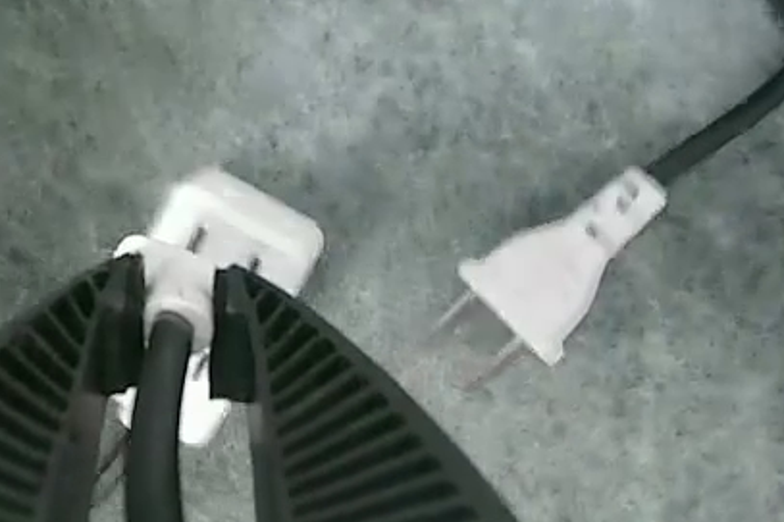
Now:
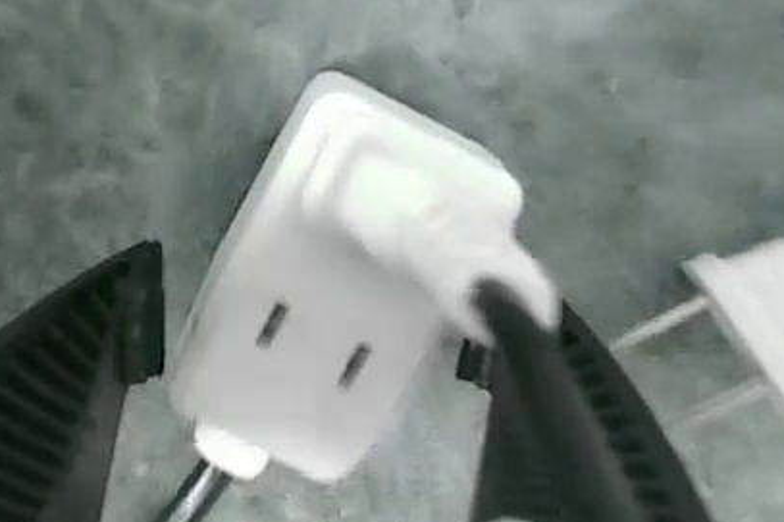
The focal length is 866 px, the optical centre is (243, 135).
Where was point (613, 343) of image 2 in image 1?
[431, 343]
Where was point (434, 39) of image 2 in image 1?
[254, 160]
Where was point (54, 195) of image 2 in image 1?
hidden
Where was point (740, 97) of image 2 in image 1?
[455, 155]
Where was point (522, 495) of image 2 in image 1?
on the gripper
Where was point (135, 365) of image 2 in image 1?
on the gripper
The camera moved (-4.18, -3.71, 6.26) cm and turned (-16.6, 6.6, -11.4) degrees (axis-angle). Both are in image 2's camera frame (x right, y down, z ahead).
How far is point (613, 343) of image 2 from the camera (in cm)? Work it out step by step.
Same point in image 1: (431, 343)
Lens distortion: small
With the camera's turn undone = (431, 343) rotated by (16.6, -6.6, 11.4) degrees = (306, 110)
Disparity in x = 306 - 613 = -307 px
Pixels from centre = 306 - 243 = 63 px
Depth = (focal length * move right - pixels from centre * move ahead) / disparity = (866 * (-4.18) - 63 * 6.26) / (-307) = (-3619.88 - 394.38) / (-307) = -4014.26 / (-307) = 13.1 cm
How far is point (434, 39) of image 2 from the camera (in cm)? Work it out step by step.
Same point in image 1: (254, 160)
Lens distortion: small
With the camera's turn undone = (254, 160) rotated by (16.6, -6.6, 11.4) degrees = (173, -104)
Disparity in x = 173 - 434 = -261 px
Pixels from centre = 173 - 243 = -70 px
Depth = (focal length * move right - pixels from centre * move ahead) / disparity = (866 * (-4.18) - (-70) * 6.26) / (-261) = (-3619.88 - (-438.2)) / (-261) = -3181.68 / (-261) = 12.2 cm
